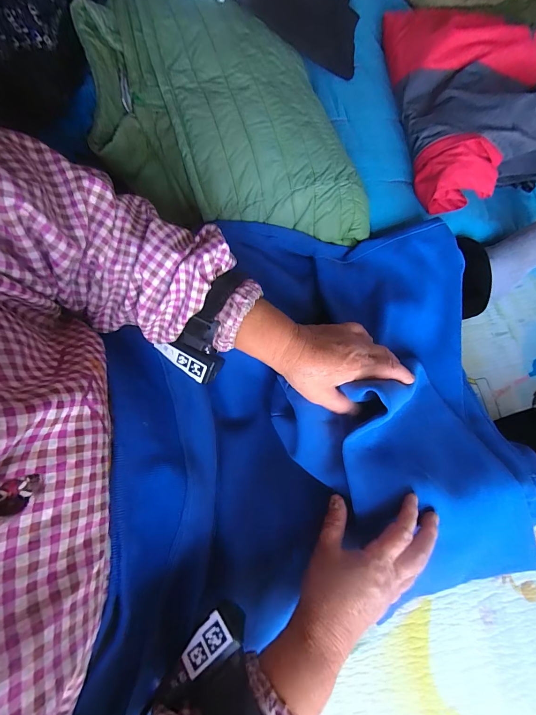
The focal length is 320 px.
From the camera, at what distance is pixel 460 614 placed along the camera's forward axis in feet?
1.408

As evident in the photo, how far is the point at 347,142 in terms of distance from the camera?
1.639 ft

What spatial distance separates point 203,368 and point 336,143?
0.371 metres

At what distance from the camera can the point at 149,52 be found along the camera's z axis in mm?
395

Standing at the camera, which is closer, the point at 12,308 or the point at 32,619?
the point at 32,619

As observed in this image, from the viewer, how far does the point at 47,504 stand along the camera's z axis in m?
0.194

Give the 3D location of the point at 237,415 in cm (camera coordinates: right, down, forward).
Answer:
(-3.1, 6.7, 39.9)

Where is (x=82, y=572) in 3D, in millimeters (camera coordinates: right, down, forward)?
(-100, 117, 200)

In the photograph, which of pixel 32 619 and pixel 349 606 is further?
pixel 349 606

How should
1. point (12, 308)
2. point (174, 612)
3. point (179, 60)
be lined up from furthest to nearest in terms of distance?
point (179, 60) → point (174, 612) → point (12, 308)

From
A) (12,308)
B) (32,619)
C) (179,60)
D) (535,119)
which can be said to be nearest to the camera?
(32,619)

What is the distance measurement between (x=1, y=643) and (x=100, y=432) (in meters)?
0.098

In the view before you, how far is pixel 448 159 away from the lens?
0.426m

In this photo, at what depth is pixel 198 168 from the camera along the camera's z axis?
386mm

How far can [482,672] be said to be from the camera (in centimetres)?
41.2

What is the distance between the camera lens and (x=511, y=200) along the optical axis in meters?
0.525

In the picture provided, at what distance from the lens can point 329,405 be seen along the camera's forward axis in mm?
328

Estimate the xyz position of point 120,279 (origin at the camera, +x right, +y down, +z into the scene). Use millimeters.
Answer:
(-124, -70, 293)

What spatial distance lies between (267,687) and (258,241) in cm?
41.9

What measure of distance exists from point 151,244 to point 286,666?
335mm

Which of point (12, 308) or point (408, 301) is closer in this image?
point (12, 308)

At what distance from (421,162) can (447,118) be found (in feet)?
0.259

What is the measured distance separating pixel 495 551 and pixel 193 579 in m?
0.329
